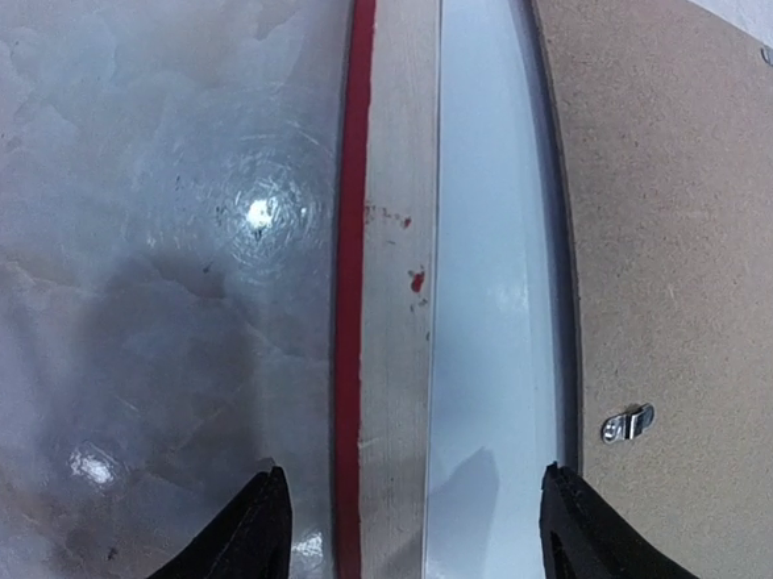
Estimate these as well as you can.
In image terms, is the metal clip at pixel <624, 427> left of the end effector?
no

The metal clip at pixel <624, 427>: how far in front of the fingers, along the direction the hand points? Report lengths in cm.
About 3.3 cm, forward only.

